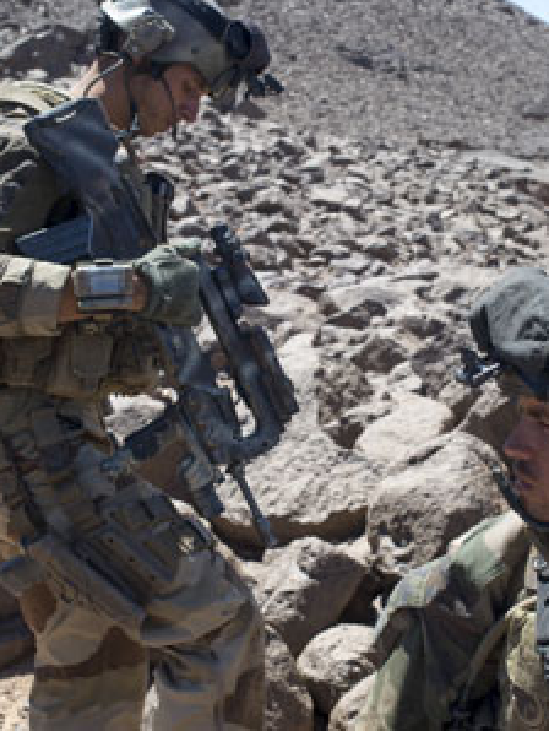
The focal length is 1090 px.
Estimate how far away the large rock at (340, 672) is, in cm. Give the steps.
Opposite edges: (307, 687), (372, 628)
Actual size: about 28.0 cm
Apparent size = sqrt((372 - 307)^2 + (687 - 628)^2) = 88 px
Distance from the camera = focal length * actual size / apparent size = 1090 * 28.0 / 88 = 346.8 cm
